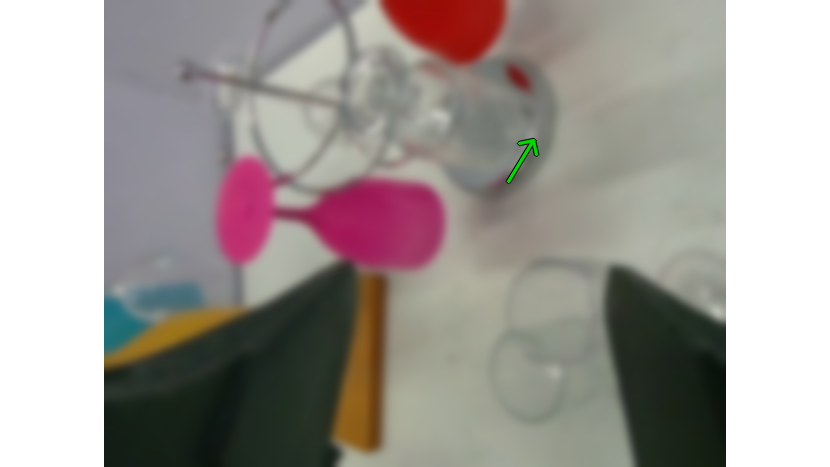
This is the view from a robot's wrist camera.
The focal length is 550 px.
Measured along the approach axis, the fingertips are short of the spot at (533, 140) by 12.0 in.
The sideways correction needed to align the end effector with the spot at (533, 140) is 1.8 in to the right.
